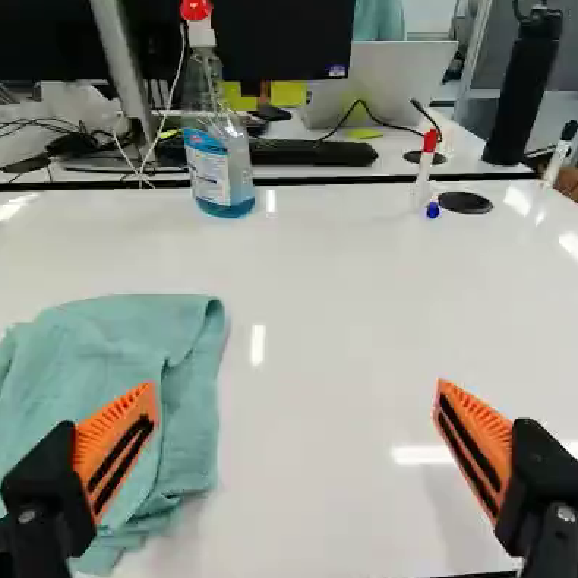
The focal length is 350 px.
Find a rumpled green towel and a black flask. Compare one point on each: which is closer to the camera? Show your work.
Rumpled green towel: pixel (103, 375), depth ≈ 24.4 cm
Black flask: pixel (524, 85), depth ≈ 62.9 cm
Comparison: 24.4 < 62.9
Closer to the camera: rumpled green towel
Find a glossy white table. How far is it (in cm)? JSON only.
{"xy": [395, 316], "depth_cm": 36.3}
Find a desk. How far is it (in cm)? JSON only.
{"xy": [343, 174], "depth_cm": 67.8}
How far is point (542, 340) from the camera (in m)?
0.335
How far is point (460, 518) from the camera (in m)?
0.216
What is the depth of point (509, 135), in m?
0.677
